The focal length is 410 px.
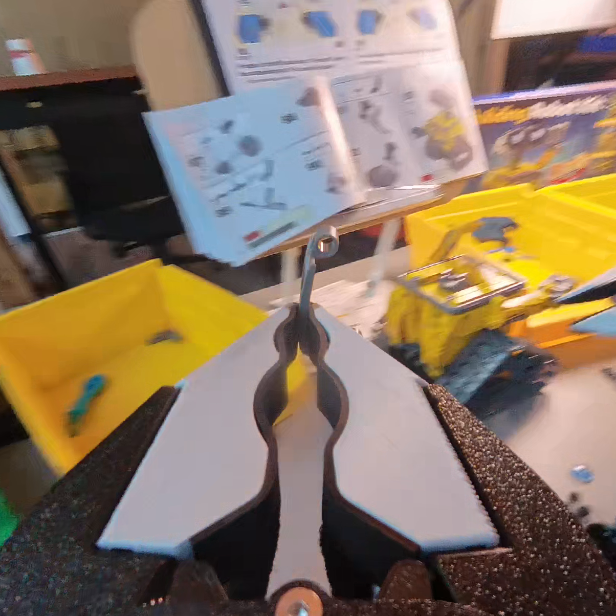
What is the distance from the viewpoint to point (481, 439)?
80 millimetres

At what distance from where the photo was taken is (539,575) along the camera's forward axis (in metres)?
0.056

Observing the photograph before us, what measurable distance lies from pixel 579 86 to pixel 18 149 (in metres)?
4.327

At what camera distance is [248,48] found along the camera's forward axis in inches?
16.36

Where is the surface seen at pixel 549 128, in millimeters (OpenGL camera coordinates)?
(380, 276, -678)

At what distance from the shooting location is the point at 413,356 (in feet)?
1.401

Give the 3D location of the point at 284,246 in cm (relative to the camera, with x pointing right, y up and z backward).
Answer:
(-2.3, 5.9, -43.1)

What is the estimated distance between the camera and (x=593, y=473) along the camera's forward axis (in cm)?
32.7

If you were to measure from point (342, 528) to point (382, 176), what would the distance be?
17.29 inches

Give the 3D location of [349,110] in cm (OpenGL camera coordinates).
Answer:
(4.4, 19.9, -45.0)

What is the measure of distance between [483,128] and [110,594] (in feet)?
2.509

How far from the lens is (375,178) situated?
46.2 cm

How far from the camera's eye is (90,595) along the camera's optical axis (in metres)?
0.054

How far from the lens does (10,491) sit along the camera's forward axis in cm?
37.2

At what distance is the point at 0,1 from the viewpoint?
292.3 cm
